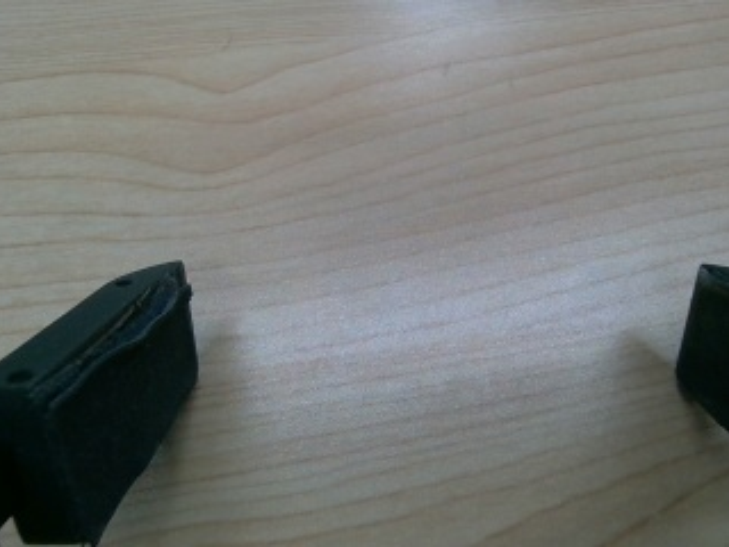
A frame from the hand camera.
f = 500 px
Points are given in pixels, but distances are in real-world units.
distance between the spot at (670, 393) and the spot at (285, 327):
80 mm
true distance the spot at (322, 352) to the spot at (545, 420):
47 mm
the spot at (506, 523) camera depth:
89 mm
distance camera to the spot at (545, 420):
96 mm
